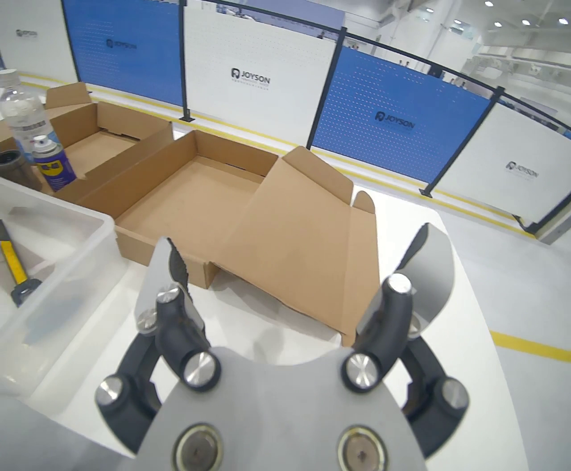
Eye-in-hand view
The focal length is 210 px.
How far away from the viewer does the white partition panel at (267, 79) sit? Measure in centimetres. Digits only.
207.7
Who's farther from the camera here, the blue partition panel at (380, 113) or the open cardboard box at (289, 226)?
blue partition panel
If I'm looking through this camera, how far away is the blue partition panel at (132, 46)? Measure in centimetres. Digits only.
208.4
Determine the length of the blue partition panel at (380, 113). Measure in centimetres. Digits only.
137.7
